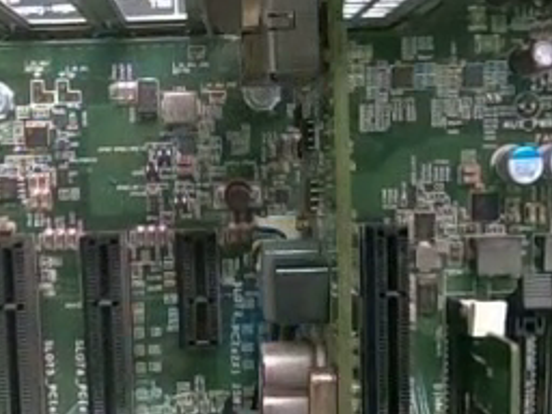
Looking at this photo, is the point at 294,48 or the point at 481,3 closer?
the point at 294,48

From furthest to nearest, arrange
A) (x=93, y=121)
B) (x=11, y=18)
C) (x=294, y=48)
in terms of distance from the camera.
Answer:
1. (x=93, y=121)
2. (x=11, y=18)
3. (x=294, y=48)

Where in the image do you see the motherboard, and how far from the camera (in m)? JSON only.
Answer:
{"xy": [74, 145], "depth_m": 0.185}

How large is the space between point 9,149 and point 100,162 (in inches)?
0.79

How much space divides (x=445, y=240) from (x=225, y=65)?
6.2cm

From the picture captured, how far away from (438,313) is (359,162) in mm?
39

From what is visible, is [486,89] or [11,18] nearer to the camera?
[11,18]

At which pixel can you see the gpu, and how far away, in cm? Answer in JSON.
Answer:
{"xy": [296, 371], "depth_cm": 12.7}

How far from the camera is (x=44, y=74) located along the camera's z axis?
0.601ft

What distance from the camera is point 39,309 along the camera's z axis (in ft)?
0.61

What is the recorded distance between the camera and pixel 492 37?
0.626 ft

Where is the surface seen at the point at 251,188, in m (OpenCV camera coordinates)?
(-0.006, -0.004, 0.188)

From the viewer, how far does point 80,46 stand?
18.4 cm

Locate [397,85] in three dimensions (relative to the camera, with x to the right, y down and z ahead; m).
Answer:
(0.026, -0.027, 0.189)

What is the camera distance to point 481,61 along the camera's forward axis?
19.1 cm

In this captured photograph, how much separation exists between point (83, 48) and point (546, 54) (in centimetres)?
9.8

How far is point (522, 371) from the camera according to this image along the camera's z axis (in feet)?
0.63

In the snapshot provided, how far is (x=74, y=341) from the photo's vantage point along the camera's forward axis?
0.19 meters

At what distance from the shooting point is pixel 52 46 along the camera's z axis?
0.18m
